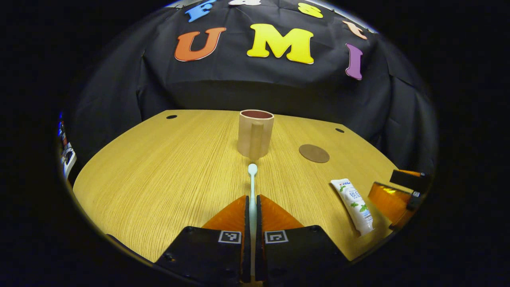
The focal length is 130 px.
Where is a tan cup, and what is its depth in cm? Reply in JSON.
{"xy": [255, 120], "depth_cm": 22.5}
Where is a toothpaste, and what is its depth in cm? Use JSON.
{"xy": [342, 186], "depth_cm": 18.6}
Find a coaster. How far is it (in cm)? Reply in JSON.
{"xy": [314, 154], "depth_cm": 31.1}
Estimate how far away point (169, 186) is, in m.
0.175
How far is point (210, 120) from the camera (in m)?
0.466
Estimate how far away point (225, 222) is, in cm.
8.6
